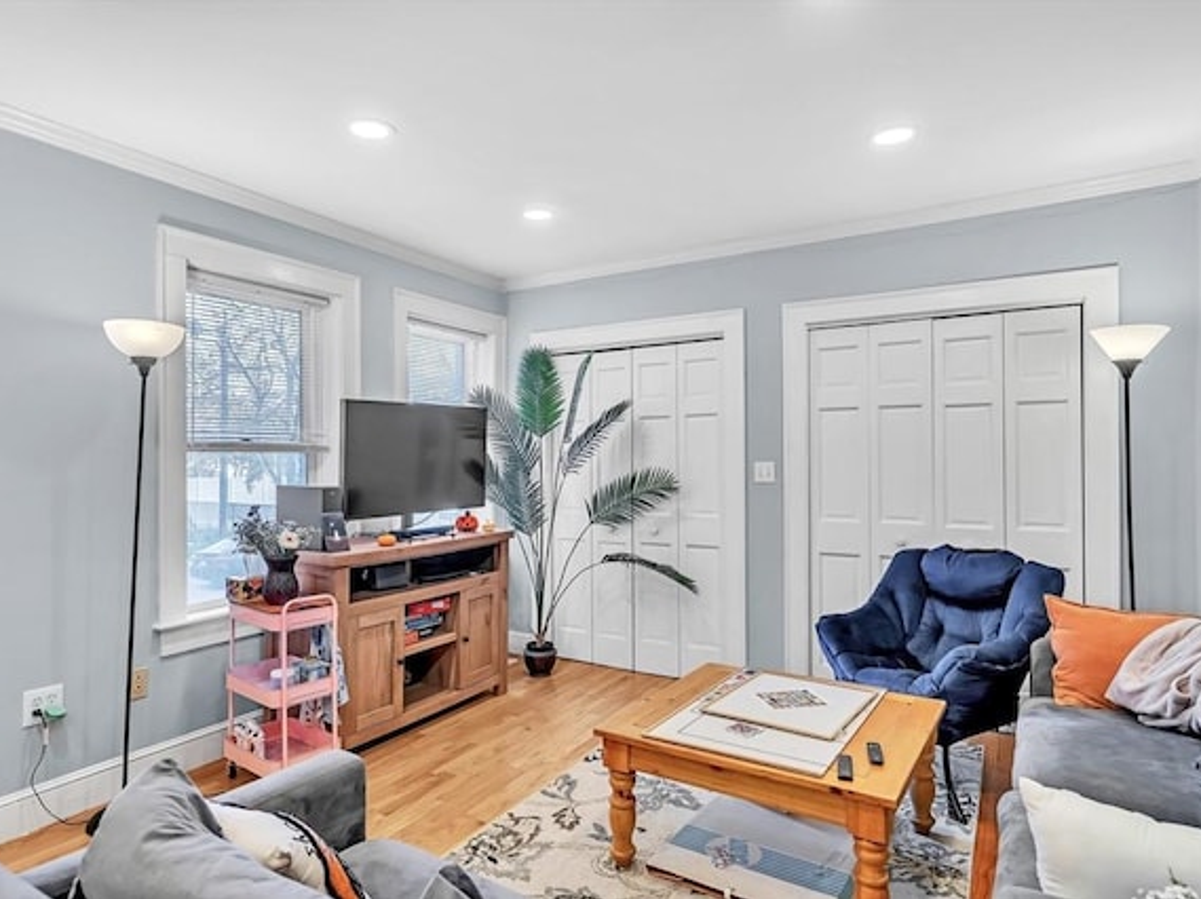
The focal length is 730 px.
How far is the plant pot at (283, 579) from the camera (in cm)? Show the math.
Edges: (280, 554), (280, 605)
Physical span ≈ 21.2 cm
Span in the image = 605 - 554 = 51 px
Distance = focal length × physical span / span in the image = 730 × 21.2 / 51 = 303.5 cm
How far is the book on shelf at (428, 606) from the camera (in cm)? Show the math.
Edges: (405, 610), (451, 602)
Physical span ≈ 23.6 cm
Span in the image = √((451 - 405)² + (610 - 602)²) = 47 px
Distance = focal length × physical span / span in the image = 730 × 23.6 / 47 = 366.6 cm
